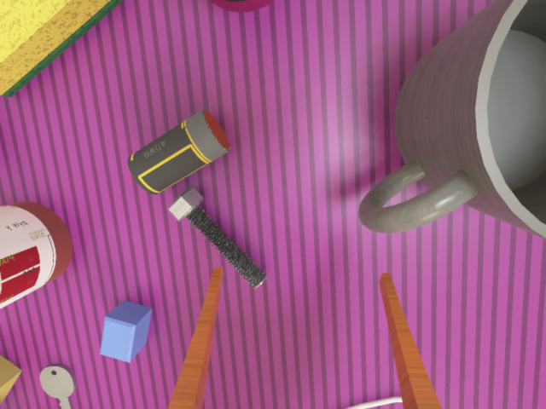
Horizontally, the bolt is offset from the gripper to the left.
The off-center distance of the battery from the gripper centerline is 6.3 cm left.
For alignment with the block at (x=125, y=331), the direction of travel is left.
In the left-right direction, the spot at pixel (x=229, y=129) is displaced from the claw by 4.1 cm left.
The lateral correction needed for the key is to the left.
